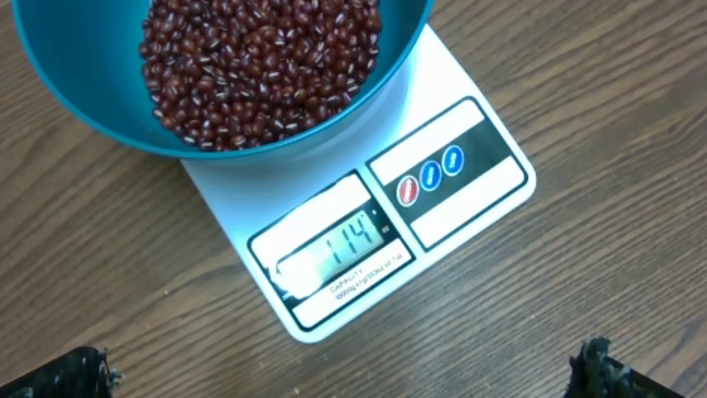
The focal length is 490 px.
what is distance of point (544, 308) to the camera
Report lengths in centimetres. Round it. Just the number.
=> 26
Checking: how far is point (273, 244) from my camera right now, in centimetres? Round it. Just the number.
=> 25
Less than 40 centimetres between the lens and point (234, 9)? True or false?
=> True
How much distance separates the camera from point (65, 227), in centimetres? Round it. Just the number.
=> 27
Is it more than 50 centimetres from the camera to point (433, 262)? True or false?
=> False
